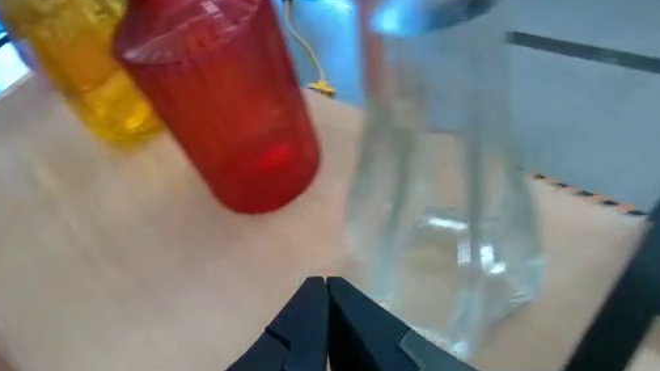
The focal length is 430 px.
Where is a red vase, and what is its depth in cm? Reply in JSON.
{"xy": [198, 43], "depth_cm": 13.3}
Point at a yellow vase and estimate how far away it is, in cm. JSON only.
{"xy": [62, 17], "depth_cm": 20.3}
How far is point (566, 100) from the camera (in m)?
1.407
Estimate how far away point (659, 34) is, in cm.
145.6
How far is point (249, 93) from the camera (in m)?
0.152
